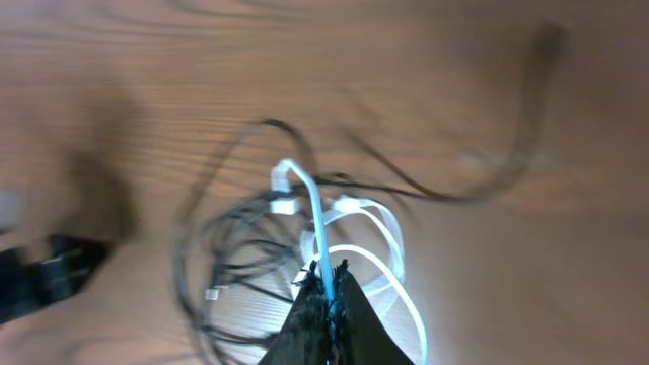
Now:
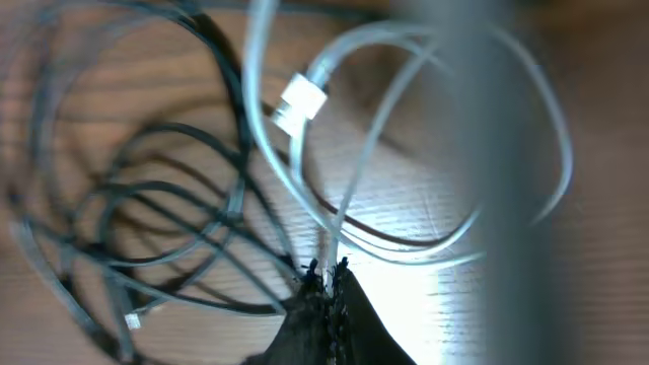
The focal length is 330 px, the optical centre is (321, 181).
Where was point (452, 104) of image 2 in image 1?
[414, 233]
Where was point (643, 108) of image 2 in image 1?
[486, 255]
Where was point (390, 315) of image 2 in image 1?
hidden
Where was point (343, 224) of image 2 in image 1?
hidden
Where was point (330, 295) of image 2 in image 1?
on the gripper
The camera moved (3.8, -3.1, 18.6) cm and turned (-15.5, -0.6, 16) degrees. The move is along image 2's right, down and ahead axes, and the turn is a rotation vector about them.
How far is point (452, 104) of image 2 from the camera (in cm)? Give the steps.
Match in image 1: (414, 233)
Lens distortion: small
Without the rotation = (414, 233) rotated by (15.5, 0.6, -16) degrees = (416, 116)
Parallax in x = 416 - 452 = -36 px
Pixels from centre = 416 - 321 = 95 px
Depth = (focal length * move right - pixels from centre * move ahead) / parallax = (330 * 3.8 - 95 * 18.6) / (-36) = (1254 - 1767) / (-36) = -513 / (-36) = 14.2 cm
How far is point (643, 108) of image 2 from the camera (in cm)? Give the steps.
Match in image 1: (486, 255)
Lens distortion: small
Without the rotation = (486, 255) rotated by (15.5, 0.6, -16) degrees = (491, 117)
Parallax in x = 491 - 643 = -152 px
Pixels from centre = 491 - 321 = 170 px
Depth = (focal length * move right - pixels from centre * move ahead) / parallax = (330 * 3.8 - 170 * 18.6) / (-152) = (1254 - 3162) / (-152) = -1908 / (-152) = 12.6 cm
